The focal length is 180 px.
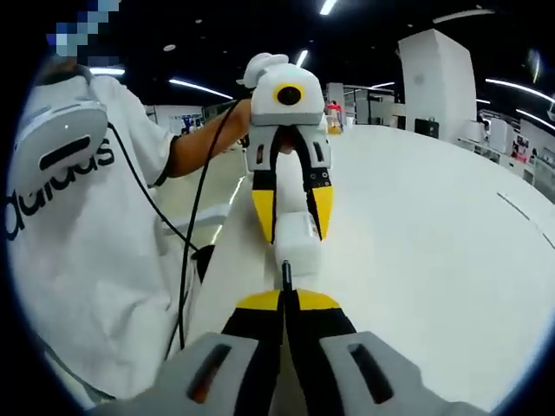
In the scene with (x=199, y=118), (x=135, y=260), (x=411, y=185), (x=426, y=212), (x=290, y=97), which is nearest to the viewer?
(x=290, y=97)

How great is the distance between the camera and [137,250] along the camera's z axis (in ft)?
0.59

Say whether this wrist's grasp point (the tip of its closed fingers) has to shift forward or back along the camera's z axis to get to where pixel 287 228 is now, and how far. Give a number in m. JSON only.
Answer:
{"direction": "forward", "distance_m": 0.028}

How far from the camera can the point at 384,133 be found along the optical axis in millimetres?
738

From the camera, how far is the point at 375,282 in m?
0.14

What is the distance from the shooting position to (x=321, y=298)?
9.7cm

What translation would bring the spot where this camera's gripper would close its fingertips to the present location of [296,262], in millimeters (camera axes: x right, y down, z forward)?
(-4, -14, 17)

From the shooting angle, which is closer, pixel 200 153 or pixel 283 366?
pixel 283 366

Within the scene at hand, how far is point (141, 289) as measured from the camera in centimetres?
17.1

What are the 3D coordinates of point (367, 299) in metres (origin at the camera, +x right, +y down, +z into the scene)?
(0.064, 0.071, 0.125)

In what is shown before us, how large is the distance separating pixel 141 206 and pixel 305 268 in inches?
9.53

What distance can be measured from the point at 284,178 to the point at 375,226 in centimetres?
17.3

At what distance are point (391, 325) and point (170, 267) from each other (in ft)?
0.95

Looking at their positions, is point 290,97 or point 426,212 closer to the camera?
point 290,97

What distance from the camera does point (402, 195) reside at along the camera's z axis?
0.840 feet

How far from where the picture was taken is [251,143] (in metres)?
0.17

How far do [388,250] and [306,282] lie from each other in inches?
3.70

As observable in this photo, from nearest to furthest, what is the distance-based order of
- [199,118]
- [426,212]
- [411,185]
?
1. [426,212]
2. [411,185]
3. [199,118]

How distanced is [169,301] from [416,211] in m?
0.38

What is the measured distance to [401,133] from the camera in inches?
30.70

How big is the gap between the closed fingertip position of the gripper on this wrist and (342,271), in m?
0.04

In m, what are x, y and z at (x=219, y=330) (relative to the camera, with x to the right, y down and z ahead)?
(-0.050, 0.088, 0.108)

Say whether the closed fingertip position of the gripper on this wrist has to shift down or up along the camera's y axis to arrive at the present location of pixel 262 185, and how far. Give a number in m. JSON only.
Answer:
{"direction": "up", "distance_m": 0.080}

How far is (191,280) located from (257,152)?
22.9 centimetres

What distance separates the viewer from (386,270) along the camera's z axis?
0.15m

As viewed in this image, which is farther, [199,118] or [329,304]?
[199,118]

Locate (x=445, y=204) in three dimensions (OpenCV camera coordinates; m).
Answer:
(0.272, -0.012, 0.229)
